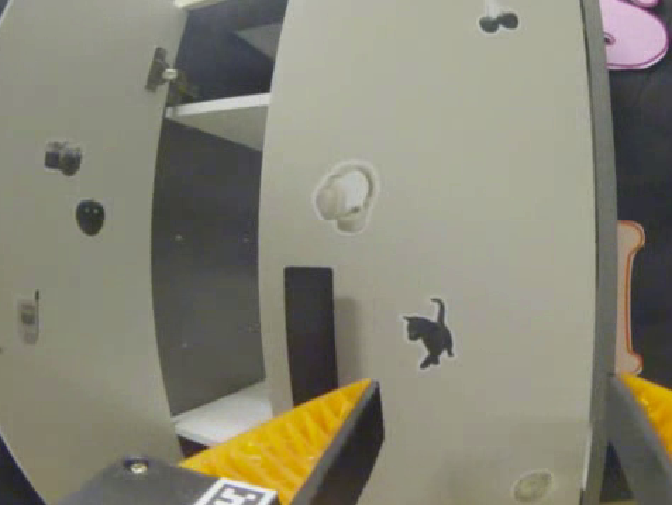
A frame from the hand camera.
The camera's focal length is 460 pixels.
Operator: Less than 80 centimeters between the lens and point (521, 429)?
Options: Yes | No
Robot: Yes
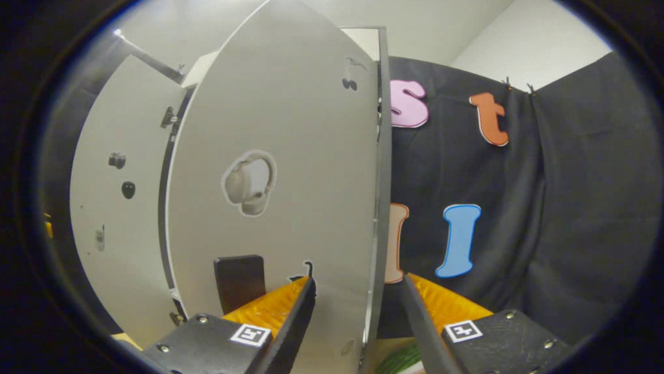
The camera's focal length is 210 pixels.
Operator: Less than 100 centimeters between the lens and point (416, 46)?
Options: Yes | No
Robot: No
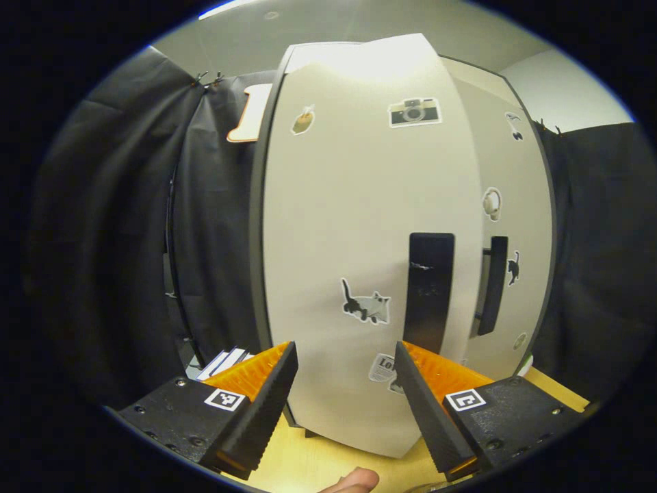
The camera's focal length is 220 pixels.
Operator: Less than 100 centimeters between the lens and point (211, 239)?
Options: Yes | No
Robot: Yes
